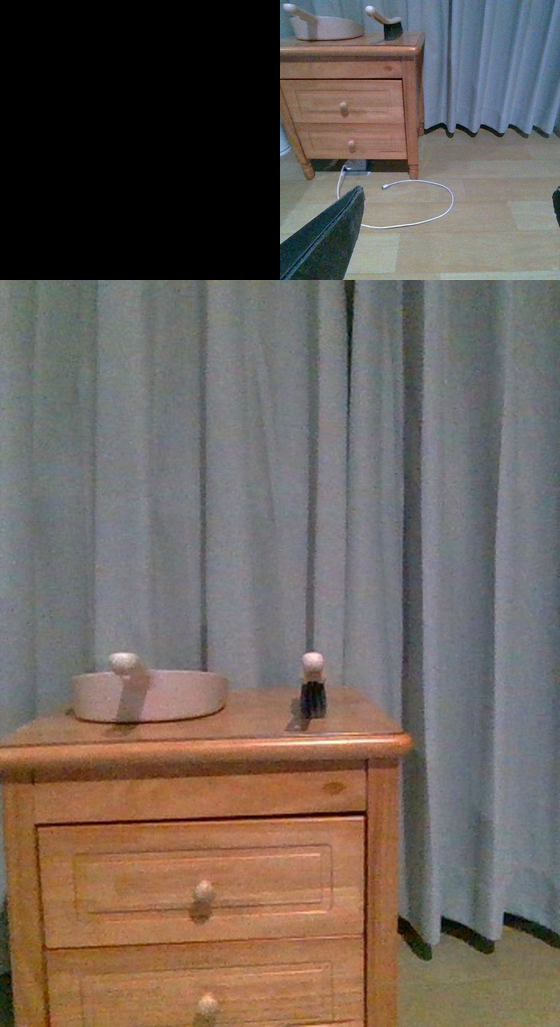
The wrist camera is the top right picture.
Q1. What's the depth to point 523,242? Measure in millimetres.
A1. Depth: 668 mm.

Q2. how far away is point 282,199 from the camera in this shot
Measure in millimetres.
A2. Roughly 861 mm from the viewpoint.

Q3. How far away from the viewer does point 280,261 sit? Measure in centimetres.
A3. I'd estimate 6.4 cm.

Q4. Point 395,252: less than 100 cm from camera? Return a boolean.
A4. True

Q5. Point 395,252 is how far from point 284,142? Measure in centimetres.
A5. Looks like 77.5 cm.

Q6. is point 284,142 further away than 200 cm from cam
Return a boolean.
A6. False

